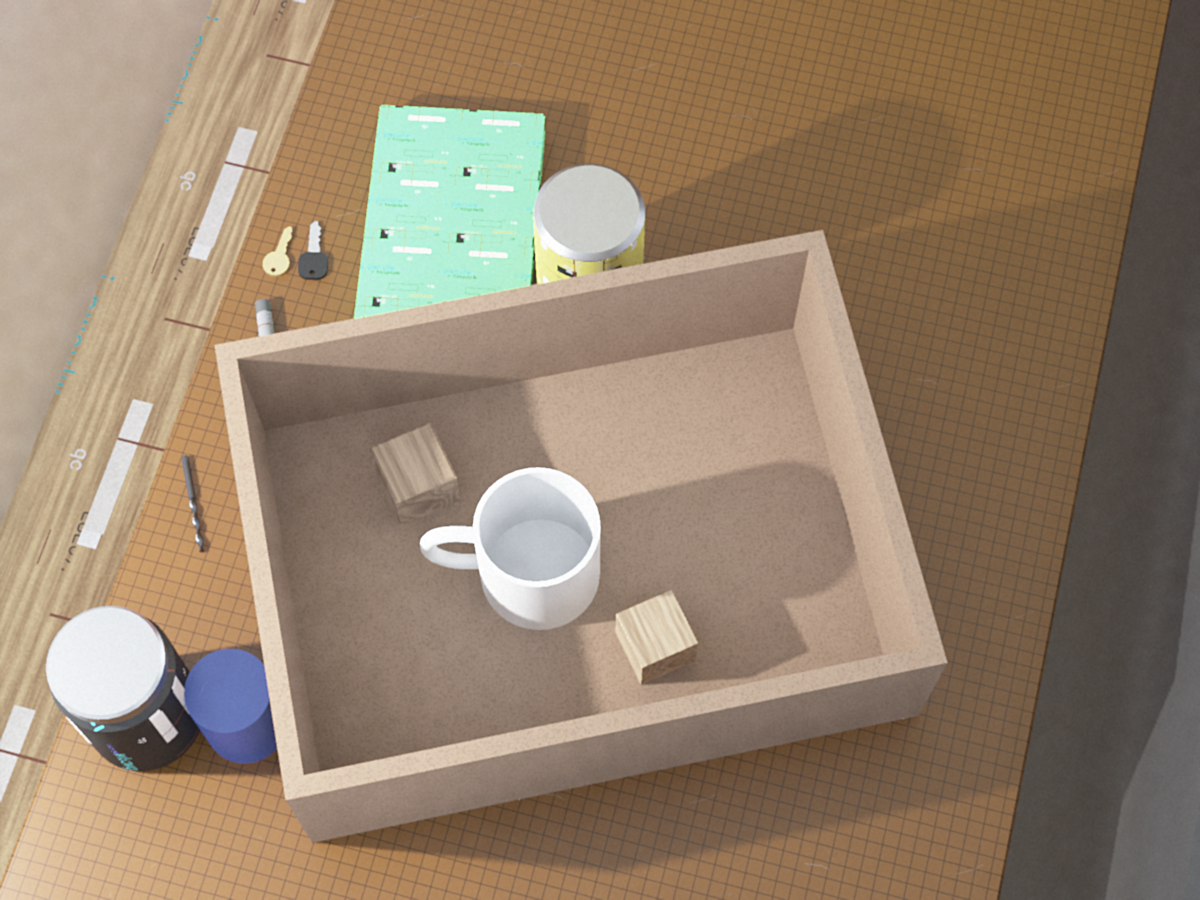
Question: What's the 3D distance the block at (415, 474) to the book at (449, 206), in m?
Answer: 0.22 m

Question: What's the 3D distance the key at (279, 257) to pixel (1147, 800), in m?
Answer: 0.70 m

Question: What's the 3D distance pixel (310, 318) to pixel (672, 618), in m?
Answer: 0.35 m

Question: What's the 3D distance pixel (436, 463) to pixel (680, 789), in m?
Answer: 0.27 m

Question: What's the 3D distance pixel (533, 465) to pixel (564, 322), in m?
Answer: 0.11 m

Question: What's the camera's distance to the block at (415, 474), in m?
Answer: 1.36 m

